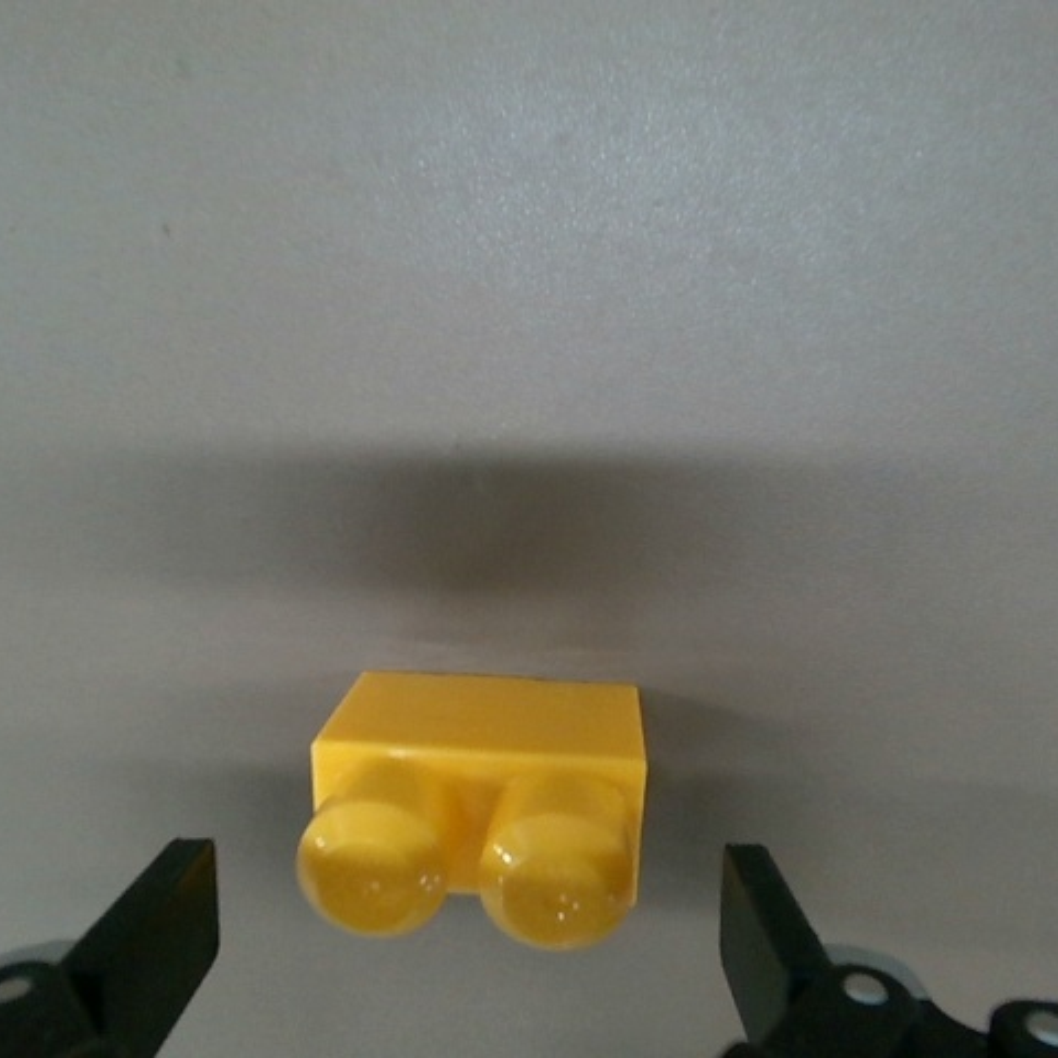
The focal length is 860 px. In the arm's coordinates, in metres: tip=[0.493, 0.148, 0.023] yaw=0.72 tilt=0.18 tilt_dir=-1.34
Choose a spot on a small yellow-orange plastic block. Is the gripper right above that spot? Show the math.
Small yellow-orange plastic block: pixel (492, 787)
Going straight down, the gripper lands at: (473, 861)
Error right in the picture ≈ 0.005 m
Error up in the picture ≈ 0.018 m
Picture right, in the arm's axes = (cos(yaw), sin(yaw)) = (cos(0.72), sin(0.72)) = (0.752, 0.659)
Picture up, in the arm's axes = (-sin(yaw), cos(yaw)) = (-0.659, 0.752)
Move = error right * picture right + error up * picture up = 0.005 * (0.752, 0.659) + 0.018 * (-0.659, 0.752) = (-0.008, 0.017) m
Target = tip + move = (0.493, 0.148) + (-0.008, 0.017) = (0.485, 0.165) m
Distance to move = sqrt((-0.008)^2 + 0.017^2) = 0.019 m
Lined up (within 0.02 m)? 0.019 < 0.02, so yes
